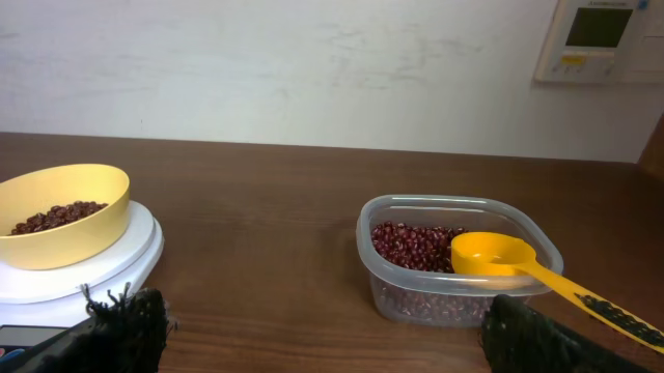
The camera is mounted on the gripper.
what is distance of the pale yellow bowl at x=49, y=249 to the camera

0.260 m

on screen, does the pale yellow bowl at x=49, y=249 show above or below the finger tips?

above

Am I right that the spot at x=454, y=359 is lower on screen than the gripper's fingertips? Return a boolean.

true

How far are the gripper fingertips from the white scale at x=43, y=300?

0.289 m

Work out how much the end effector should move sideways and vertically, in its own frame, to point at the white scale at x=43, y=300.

0.228 m to the left, 0.122 m down

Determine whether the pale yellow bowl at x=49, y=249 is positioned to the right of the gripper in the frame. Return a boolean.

false

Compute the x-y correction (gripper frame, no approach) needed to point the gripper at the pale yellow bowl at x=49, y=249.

0.219 m to the left, 0.082 m down

